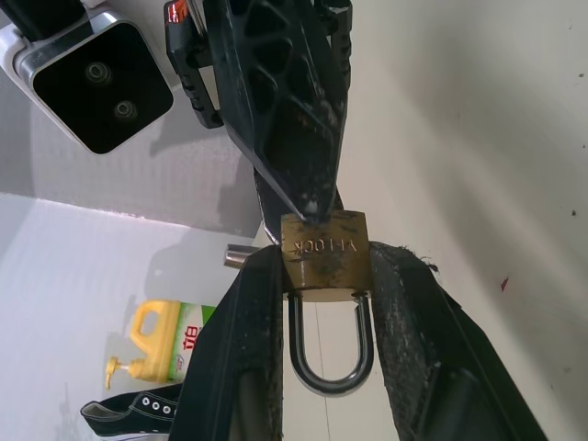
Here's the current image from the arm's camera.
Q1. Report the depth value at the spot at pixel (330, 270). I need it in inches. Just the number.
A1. 3.5

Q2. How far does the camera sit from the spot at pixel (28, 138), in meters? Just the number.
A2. 0.688

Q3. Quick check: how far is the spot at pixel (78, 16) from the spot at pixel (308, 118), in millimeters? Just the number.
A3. 90

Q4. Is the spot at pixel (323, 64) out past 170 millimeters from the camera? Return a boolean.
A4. false

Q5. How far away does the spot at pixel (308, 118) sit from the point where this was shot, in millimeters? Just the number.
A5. 83

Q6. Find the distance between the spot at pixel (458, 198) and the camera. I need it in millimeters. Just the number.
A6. 195

